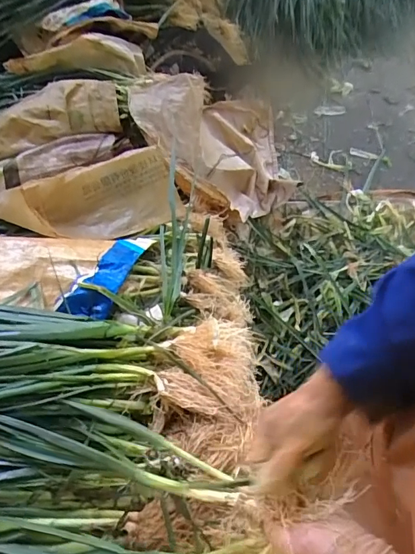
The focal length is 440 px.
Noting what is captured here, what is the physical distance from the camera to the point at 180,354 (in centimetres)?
69.4

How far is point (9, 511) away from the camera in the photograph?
606 millimetres

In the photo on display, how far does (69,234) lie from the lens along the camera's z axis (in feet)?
3.189

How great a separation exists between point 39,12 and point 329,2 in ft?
3.635

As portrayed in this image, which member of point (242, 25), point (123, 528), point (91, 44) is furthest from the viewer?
point (242, 25)

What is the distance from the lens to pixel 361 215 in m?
1.574

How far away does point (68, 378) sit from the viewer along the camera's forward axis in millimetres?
664

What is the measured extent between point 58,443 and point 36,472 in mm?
45

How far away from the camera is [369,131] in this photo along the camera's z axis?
5.820 ft

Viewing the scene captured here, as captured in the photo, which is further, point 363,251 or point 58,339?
point 363,251

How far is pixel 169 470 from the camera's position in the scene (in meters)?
0.639

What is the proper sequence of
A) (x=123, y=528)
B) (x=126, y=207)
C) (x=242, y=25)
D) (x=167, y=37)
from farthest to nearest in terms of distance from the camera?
(x=242, y=25) > (x=167, y=37) > (x=126, y=207) > (x=123, y=528)

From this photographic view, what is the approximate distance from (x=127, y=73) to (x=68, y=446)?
1101 millimetres

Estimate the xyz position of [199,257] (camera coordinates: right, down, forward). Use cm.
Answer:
(-1.7, -4.3, 94.2)

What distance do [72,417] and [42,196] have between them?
21.64 inches

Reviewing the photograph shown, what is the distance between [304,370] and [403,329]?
88.2 cm

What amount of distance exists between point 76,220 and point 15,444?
0.555 m

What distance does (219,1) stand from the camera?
150.7 cm

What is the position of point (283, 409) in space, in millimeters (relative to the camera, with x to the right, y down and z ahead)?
(77, 133, 455)

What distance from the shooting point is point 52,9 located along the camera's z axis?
4.234 ft

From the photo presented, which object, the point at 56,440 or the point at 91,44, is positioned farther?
the point at 91,44

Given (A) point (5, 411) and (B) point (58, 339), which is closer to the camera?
(A) point (5, 411)

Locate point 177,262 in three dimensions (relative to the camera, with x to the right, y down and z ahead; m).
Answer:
(-0.060, -0.029, 0.881)
